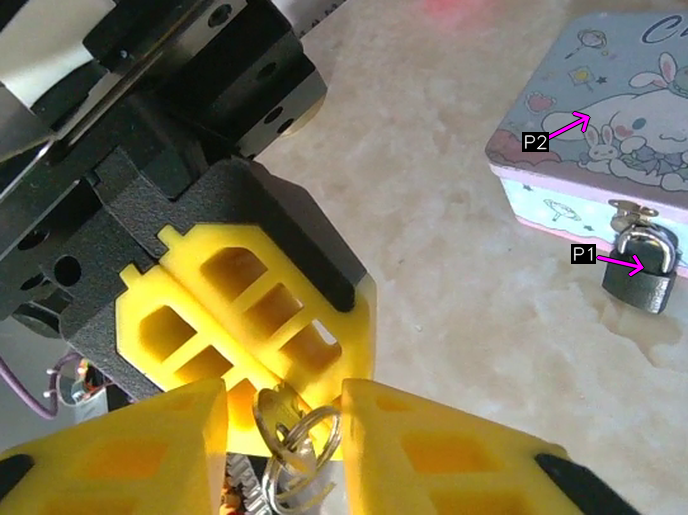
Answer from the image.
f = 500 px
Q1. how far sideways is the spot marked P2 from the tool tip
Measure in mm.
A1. right 173 mm

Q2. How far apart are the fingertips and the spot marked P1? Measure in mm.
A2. about 263 mm

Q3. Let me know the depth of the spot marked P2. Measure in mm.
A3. about 284 mm

